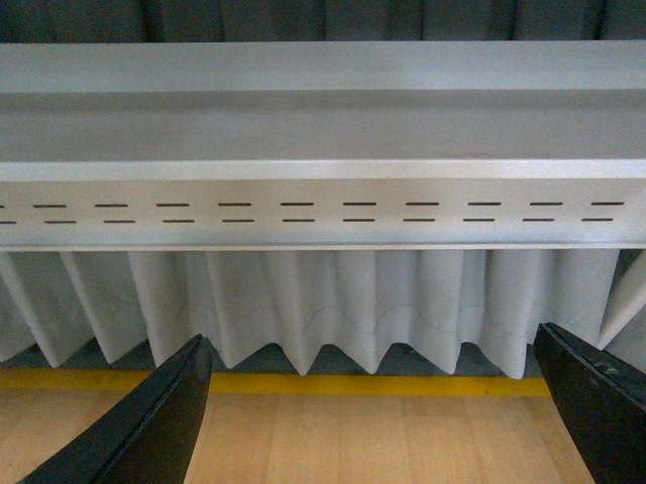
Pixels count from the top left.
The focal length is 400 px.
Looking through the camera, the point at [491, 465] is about 0.657m away.
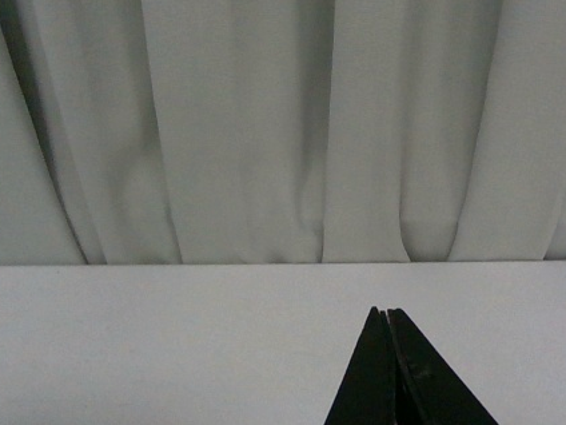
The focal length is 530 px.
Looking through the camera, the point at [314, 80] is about 0.434m away.
